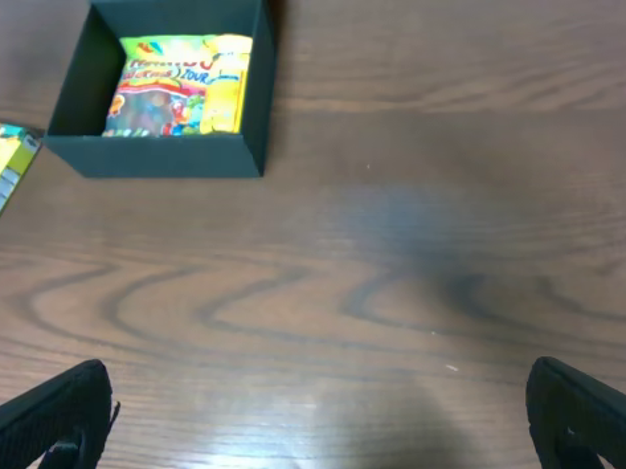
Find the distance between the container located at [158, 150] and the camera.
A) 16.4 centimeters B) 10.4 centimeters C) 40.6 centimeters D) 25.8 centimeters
C)
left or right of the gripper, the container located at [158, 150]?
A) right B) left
B)
